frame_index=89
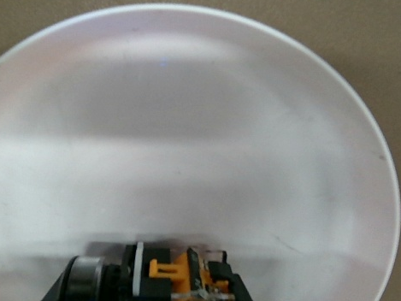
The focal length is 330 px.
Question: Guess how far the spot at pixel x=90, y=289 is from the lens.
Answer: 117 millimetres.

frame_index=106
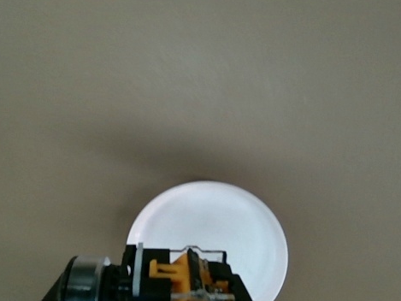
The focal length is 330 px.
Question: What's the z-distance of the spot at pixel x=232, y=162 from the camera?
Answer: 385 millimetres.

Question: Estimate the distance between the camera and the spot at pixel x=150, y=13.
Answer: 368 millimetres.

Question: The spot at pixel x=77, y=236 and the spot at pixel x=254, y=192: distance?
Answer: 220 millimetres.

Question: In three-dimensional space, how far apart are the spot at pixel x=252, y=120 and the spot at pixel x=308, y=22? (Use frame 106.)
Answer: 119 millimetres.

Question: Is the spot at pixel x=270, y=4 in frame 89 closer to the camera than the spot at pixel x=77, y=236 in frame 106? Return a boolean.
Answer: True

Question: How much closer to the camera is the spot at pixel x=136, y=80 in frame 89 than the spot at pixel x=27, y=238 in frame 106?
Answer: 263 millimetres.

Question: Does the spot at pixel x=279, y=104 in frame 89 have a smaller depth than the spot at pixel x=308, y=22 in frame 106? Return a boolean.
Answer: True

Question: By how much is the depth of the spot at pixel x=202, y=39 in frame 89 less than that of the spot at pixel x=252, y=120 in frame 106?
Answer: 260 millimetres.

